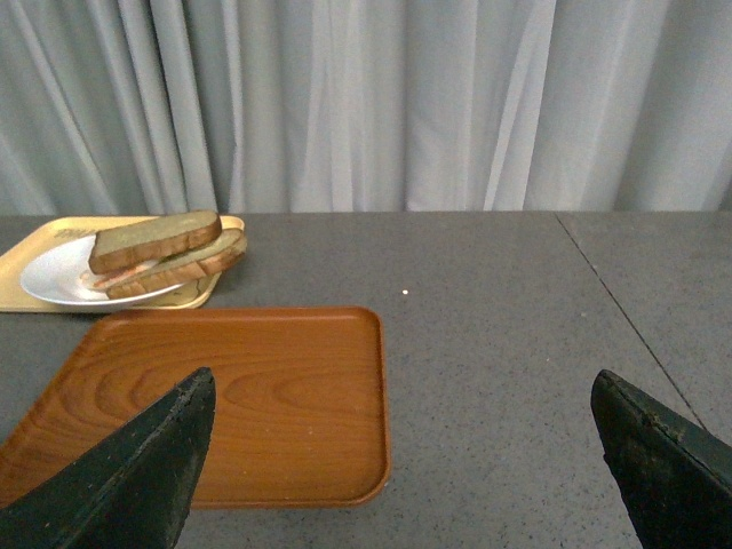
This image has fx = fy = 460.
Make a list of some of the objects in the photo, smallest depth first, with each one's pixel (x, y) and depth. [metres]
- brown wooden tray: [301, 420]; 0.382 m
- sandwich: [146, 256]; 0.486 m
- yellow tray: [193, 294]; 0.530 m
- white plate: [54, 277]; 0.538 m
- white curtain: [108, 106]; 0.646 m

